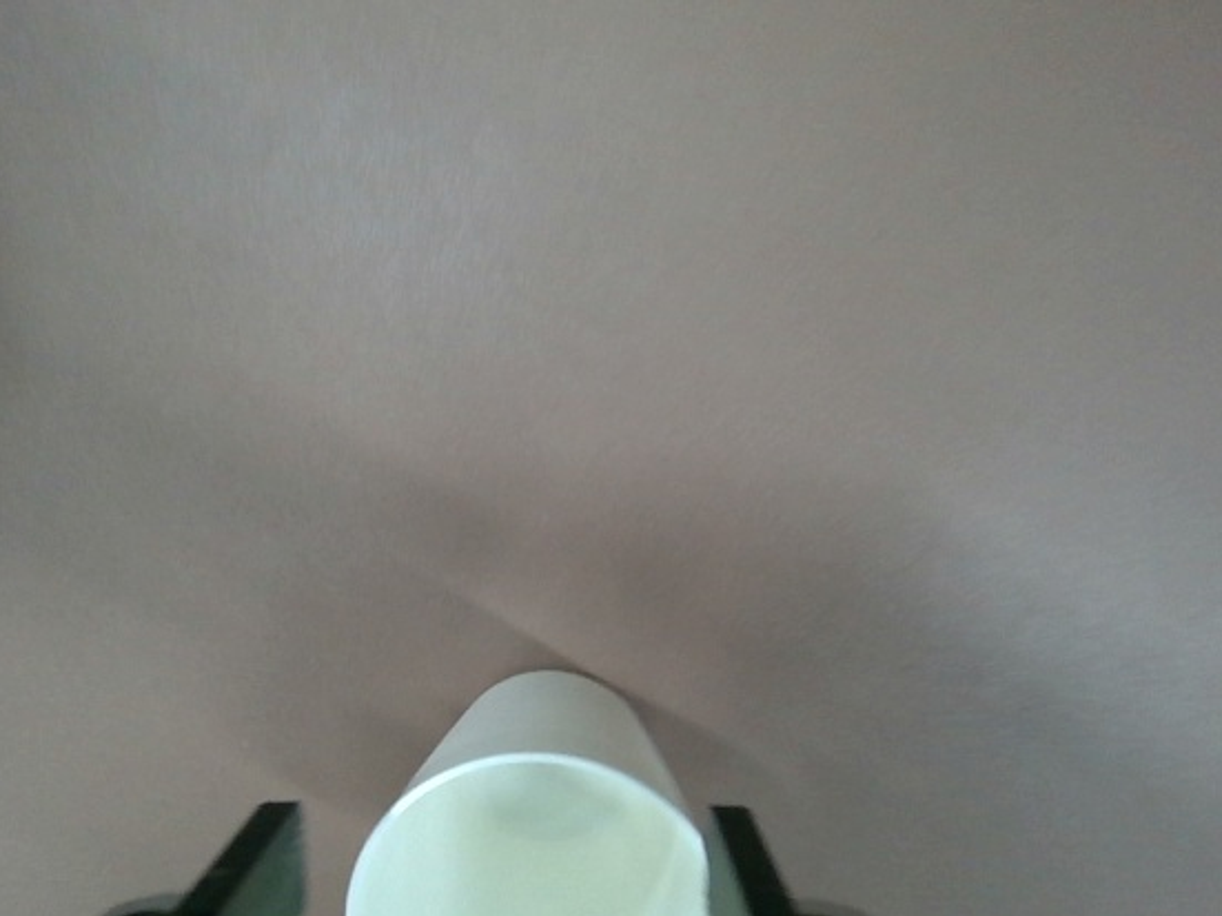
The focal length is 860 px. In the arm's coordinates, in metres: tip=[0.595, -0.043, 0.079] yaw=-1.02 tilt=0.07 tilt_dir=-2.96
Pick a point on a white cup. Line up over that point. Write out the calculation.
White cup: at (528, 892)
Where the gripper would land: (528, 713)
Gap right in the image ~ 0.001 m
Gap up in the image ~ -0.038 m
Image right, in the arm's axes = (cos(yaw), sin(yaw)) = (cos(-1.02), sin(-1.02)) = (0.523, -0.852)
Image up, in the arm's axes = (-sin(yaw), cos(yaw)) = (0.852, 0.523)
Move = gap right * image right + gap up * image up = 0.001 * (0.523, -0.852) + (-0.038) * (0.852, 0.523) = (-0.032, -0.021) m
New position = tip + move = (0.595, -0.043) + (-0.032, -0.021) = (0.563, -0.064) m
Distance to move = sqrt((-0.032)**2 + (-0.021)**2) = 0.038 m
Lined up before moving (within 0.02 m)? 0.038 >= 0.02, so no
